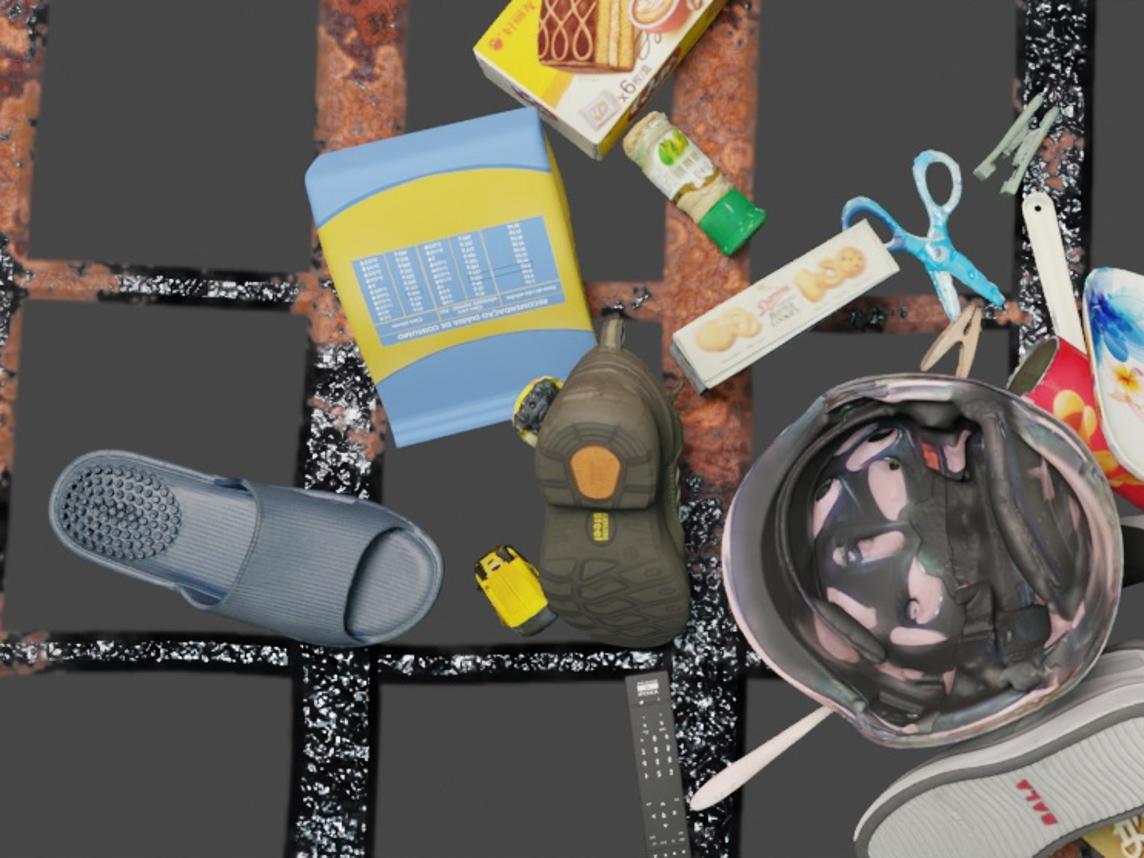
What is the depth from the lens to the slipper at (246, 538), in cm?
92.5
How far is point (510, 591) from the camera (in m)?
0.926
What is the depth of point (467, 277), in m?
0.902
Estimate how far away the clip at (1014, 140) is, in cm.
102.6
